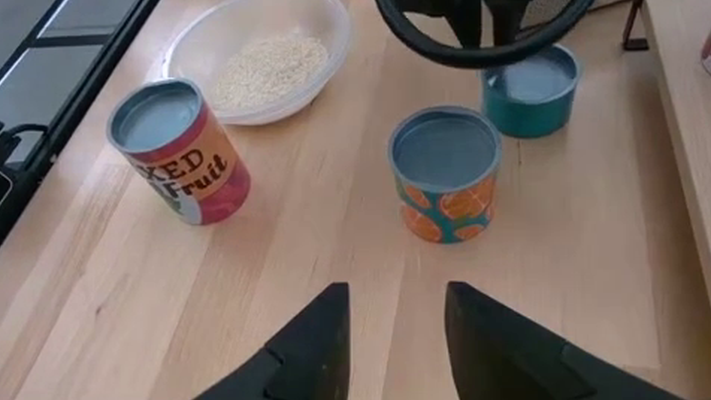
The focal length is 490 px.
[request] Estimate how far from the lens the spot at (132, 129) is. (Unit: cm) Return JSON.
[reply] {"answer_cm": 31.1}
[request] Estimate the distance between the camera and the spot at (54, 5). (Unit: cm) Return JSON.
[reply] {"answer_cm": 235.5}
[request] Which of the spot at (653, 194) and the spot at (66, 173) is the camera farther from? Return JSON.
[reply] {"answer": "spot at (66, 173)"}
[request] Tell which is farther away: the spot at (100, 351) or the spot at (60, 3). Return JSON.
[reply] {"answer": "spot at (60, 3)"}
